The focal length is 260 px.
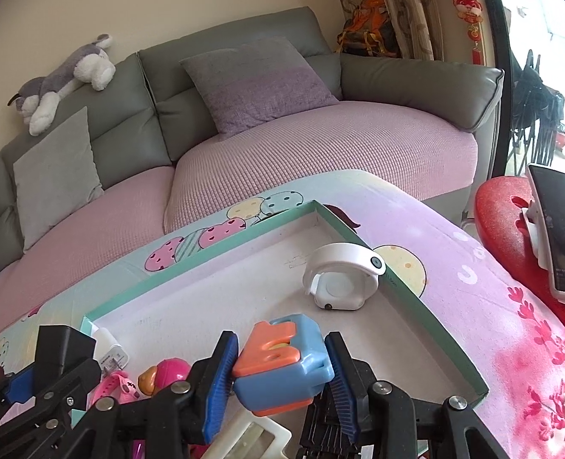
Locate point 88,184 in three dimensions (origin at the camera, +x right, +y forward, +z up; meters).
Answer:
(-0.624, 0.674, 0.174)

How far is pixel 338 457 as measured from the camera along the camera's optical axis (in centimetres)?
8.4

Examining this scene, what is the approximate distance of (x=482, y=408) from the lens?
0.325 ft

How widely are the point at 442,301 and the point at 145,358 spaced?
0.259 m

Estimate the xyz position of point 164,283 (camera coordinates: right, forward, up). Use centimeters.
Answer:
(-12.1, 24.4, -5.2)

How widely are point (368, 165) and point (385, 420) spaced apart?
1.542 ft

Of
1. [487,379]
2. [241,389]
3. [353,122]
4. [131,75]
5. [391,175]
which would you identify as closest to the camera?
[241,389]

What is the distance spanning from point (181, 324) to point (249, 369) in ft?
0.519

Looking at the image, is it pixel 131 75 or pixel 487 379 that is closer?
pixel 487 379

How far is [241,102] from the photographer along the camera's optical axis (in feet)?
2.358

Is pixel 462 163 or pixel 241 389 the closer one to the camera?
pixel 241 389

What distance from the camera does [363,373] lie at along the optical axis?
79 millimetres

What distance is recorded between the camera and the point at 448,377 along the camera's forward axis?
0.409 feet

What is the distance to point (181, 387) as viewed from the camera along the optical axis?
69 millimetres

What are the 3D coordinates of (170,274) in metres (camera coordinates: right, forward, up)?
(-0.113, 0.244, -0.043)

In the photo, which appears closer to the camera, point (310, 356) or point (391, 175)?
point (310, 356)

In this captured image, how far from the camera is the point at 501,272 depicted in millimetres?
177

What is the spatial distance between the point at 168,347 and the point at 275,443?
0.137 meters

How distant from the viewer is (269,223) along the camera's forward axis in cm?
26.1

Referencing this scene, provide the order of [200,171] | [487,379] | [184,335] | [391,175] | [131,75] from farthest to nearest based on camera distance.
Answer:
[131,75] > [200,171] > [391,175] > [184,335] > [487,379]

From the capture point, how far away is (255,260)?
0.257 m

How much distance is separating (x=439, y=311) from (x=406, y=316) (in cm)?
2.8

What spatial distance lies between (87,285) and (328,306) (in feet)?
1.195
